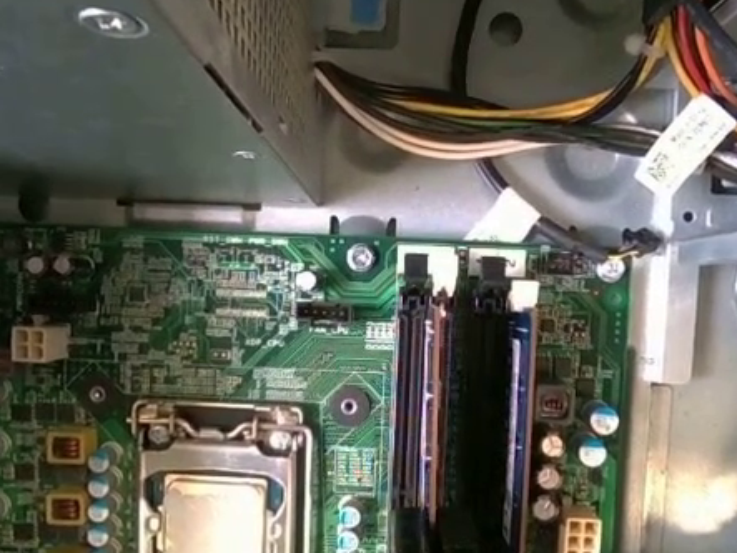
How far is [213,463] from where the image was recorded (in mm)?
187

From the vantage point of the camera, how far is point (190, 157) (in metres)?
0.13

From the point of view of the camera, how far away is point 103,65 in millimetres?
78

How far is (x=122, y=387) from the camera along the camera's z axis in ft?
0.63

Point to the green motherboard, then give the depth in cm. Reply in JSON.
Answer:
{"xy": [228, 323], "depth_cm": 19.2}

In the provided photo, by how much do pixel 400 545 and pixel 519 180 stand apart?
11.1cm

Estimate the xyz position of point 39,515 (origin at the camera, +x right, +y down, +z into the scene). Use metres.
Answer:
(-0.099, 0.072, 0.192)

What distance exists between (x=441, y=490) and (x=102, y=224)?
0.410 feet

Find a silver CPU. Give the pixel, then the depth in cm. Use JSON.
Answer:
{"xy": [212, 527], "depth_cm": 18.7}

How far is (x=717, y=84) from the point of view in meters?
0.16

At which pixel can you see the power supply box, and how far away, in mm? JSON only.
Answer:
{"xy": [60, 57], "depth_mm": 76}

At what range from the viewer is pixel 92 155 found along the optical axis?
0.13 m

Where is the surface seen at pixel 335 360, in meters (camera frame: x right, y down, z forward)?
(-0.010, 0.025, 0.191)

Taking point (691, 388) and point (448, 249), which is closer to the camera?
point (448, 249)

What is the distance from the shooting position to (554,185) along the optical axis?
199mm

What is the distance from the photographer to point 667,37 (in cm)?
16.2

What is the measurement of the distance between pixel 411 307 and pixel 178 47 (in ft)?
0.34

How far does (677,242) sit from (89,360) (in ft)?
0.58

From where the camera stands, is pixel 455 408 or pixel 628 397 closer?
pixel 455 408
